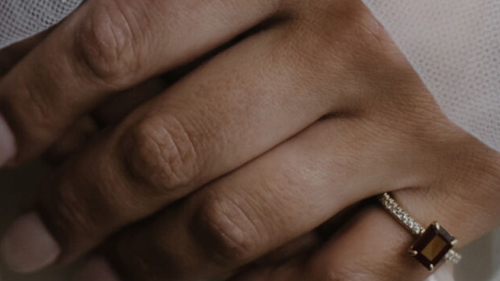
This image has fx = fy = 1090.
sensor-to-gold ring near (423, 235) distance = 0.202 metres
